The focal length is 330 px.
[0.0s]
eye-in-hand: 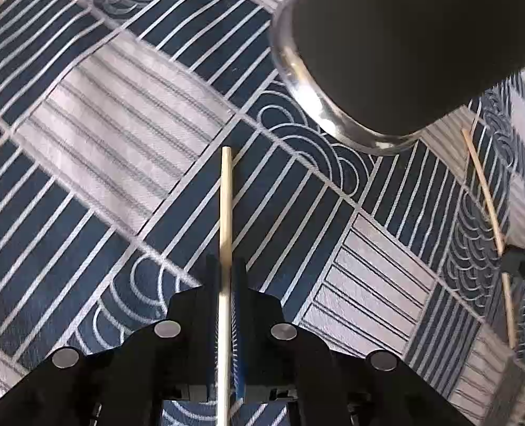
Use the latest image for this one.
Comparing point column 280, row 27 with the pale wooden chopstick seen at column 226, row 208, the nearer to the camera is the pale wooden chopstick seen at column 226, row 208.
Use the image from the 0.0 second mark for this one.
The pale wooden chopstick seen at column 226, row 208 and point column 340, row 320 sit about 78 millimetres from each other.
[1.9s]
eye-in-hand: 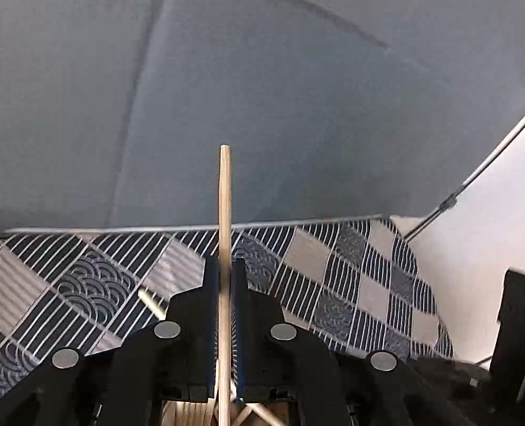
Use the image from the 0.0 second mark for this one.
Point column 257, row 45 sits 161 millimetres from the camera.
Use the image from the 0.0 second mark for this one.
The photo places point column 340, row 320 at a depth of 151 millimetres.
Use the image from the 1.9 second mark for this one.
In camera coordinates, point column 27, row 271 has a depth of 285 millimetres.
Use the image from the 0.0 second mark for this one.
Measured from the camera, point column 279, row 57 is 162 millimetres away.
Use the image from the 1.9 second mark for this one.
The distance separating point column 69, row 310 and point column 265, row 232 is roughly 300 millimetres.
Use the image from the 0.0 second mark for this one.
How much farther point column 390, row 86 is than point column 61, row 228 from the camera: 21 millimetres.
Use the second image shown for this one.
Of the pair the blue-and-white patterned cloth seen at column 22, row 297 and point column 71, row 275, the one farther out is point column 71, row 275.
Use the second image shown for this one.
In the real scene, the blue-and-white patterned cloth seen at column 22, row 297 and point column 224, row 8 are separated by 334 millimetres, point to point.
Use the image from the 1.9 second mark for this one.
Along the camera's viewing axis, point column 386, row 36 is 250 millimetres out.
